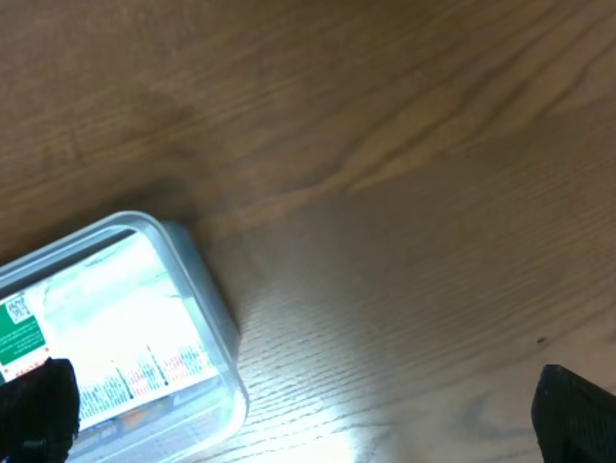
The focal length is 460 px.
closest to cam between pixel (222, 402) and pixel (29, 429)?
pixel (29, 429)
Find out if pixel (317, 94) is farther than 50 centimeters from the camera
no
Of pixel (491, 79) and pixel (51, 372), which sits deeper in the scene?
pixel (491, 79)
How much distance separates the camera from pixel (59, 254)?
26.8 centimeters
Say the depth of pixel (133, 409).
30.5 centimeters
